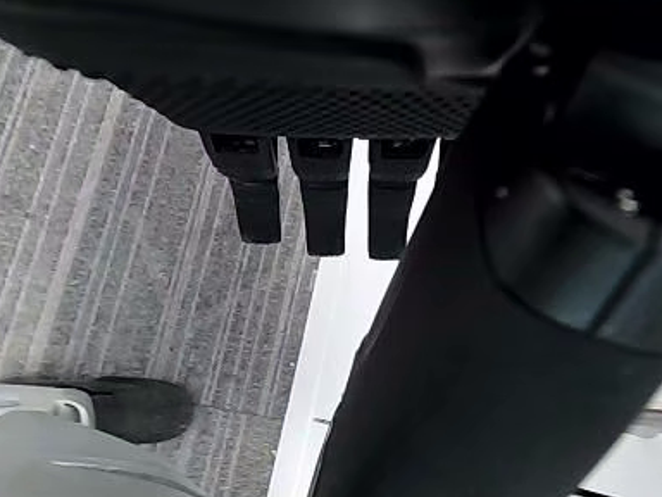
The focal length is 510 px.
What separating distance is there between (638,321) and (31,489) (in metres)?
0.16

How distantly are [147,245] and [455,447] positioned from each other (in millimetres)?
631

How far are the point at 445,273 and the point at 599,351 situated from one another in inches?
0.63

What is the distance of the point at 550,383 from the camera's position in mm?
50

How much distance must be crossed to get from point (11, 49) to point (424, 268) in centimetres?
72.8

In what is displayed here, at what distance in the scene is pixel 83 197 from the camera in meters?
0.63

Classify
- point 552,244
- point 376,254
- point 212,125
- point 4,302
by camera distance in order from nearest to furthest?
point 552,244 → point 212,125 → point 376,254 → point 4,302

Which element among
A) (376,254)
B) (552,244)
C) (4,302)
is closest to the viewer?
(552,244)

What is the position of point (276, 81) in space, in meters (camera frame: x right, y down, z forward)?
(-0.006, -0.020, 0.064)

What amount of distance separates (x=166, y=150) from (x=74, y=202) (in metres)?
0.12

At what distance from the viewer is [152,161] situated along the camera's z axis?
66.1cm

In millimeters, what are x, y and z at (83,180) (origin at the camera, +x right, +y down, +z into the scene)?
(-290, -79, 635)

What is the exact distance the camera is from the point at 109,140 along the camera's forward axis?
0.65 meters

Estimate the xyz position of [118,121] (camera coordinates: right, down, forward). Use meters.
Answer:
(-0.257, -0.153, 0.658)

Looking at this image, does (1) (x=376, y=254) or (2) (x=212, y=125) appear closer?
(2) (x=212, y=125)

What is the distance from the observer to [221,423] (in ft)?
2.07

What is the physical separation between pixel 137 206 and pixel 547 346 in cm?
65.4

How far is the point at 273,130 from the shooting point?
0.276 feet

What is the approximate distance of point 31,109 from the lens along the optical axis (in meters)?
0.63

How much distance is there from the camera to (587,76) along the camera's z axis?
45 mm

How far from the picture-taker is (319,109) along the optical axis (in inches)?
3.00

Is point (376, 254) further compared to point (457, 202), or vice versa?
point (376, 254)

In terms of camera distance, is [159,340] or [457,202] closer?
[457,202]
